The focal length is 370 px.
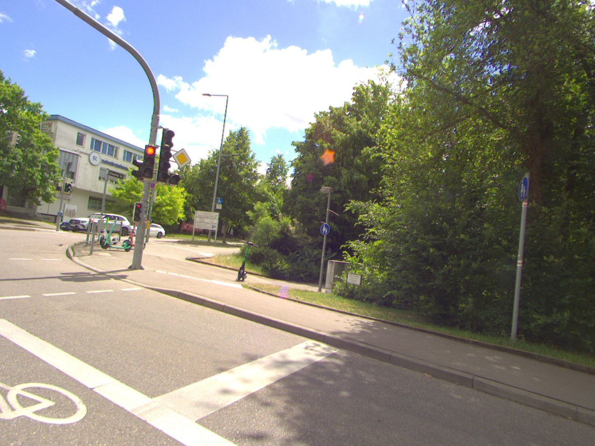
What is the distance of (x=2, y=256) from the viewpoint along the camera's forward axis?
30.4 feet

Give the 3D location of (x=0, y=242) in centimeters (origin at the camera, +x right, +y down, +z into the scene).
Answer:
(-995, 64, 1209)

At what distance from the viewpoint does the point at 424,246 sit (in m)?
7.88

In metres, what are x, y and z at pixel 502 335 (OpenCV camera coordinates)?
(4.25, 2.24, 7.64)

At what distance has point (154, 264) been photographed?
36.8 feet

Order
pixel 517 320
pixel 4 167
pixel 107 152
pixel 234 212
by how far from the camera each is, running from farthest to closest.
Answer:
pixel 107 152 > pixel 4 167 > pixel 234 212 > pixel 517 320

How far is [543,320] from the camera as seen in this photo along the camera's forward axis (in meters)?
6.90

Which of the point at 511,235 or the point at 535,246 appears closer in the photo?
the point at 535,246

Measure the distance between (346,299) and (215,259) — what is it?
7902 mm

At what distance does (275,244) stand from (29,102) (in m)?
24.5

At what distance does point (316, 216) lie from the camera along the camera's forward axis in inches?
955

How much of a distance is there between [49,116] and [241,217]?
21074 mm

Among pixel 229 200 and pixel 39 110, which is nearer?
pixel 229 200

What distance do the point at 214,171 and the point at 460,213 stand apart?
20.6 meters

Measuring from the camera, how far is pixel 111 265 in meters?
9.77

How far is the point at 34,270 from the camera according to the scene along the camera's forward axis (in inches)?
310

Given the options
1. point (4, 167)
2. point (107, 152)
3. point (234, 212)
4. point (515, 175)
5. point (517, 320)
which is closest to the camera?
point (517, 320)

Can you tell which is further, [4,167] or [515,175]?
[4,167]

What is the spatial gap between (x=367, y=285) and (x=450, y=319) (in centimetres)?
503

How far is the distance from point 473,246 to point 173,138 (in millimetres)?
7732

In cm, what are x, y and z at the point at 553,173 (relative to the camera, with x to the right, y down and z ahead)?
(697, -130, 1015)

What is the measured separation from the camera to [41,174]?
3110 cm

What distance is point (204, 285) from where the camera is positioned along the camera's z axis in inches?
342
